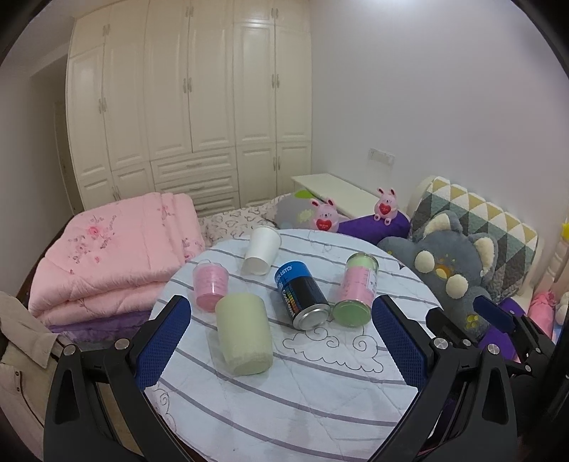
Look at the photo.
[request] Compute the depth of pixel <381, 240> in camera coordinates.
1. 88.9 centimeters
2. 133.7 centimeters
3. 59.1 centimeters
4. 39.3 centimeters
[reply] 1.
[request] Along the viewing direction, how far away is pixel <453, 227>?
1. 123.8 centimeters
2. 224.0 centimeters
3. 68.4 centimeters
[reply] 3.
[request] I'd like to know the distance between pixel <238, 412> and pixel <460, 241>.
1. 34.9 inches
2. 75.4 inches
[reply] 1.
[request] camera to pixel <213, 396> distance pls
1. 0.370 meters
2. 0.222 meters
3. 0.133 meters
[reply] 2.
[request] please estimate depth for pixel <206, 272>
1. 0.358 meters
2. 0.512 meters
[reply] 1.
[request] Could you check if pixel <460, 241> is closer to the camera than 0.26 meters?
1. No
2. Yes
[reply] 1.
